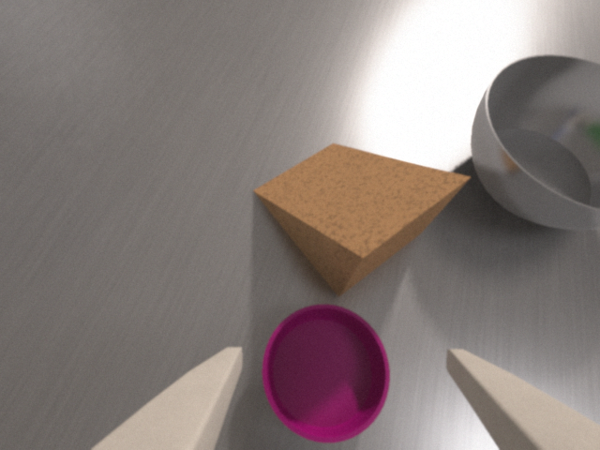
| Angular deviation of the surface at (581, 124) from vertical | 30° |
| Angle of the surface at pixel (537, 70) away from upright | 7° |
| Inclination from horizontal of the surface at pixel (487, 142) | 85° |
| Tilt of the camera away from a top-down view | 26° |
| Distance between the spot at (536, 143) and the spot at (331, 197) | 159 millimeters |
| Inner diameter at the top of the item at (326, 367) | 53 millimeters |
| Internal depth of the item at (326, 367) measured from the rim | 15 millimeters |
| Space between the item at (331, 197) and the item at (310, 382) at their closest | 10 millimeters |
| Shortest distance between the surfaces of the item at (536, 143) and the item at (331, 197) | 33 millimeters |
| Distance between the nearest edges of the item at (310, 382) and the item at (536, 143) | 103 millimeters |
